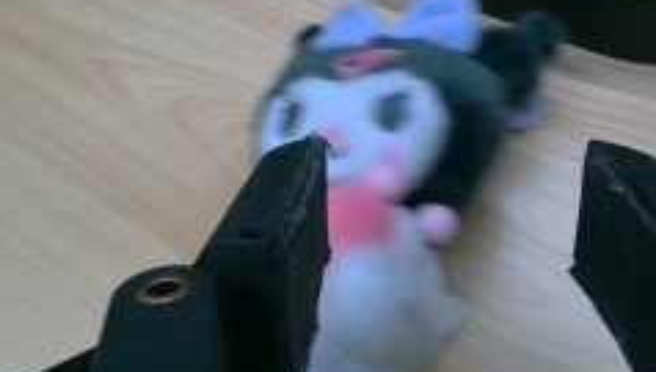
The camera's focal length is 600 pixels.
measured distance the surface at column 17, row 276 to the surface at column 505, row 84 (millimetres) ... 169
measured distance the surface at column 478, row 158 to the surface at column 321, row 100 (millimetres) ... 44
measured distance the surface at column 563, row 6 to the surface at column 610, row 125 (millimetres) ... 45
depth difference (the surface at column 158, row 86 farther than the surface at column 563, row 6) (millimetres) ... 47
